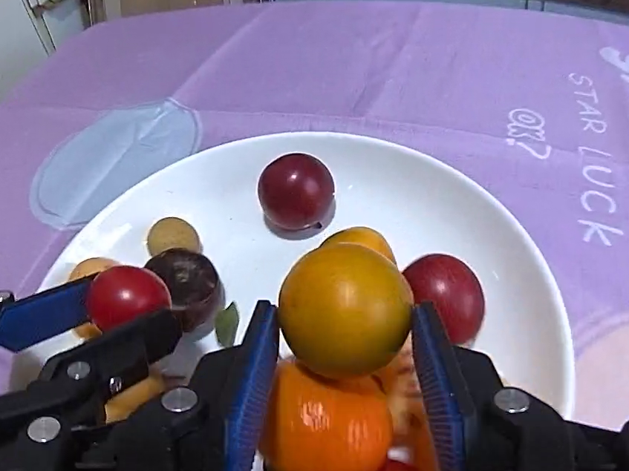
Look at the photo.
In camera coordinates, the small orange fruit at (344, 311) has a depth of 4.3 inches.
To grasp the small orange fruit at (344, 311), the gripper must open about 1.4 inches.
